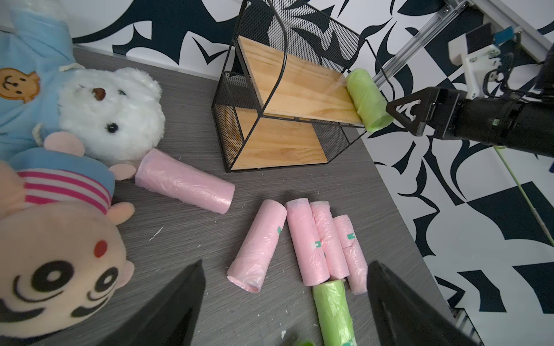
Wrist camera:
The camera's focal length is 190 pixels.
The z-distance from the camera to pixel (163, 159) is 11 in.
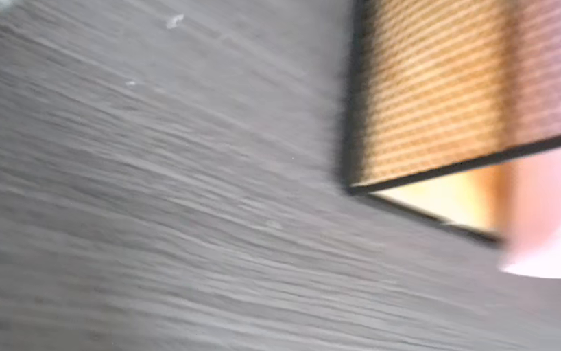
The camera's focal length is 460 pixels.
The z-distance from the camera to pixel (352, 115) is 8 in.
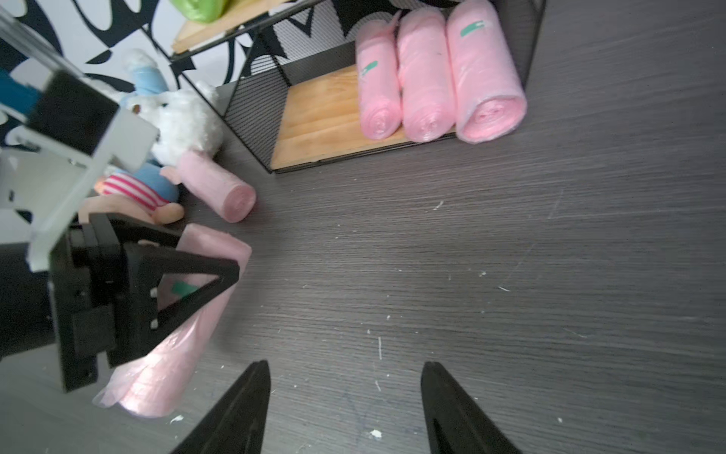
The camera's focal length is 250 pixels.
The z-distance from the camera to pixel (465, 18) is 10 in.
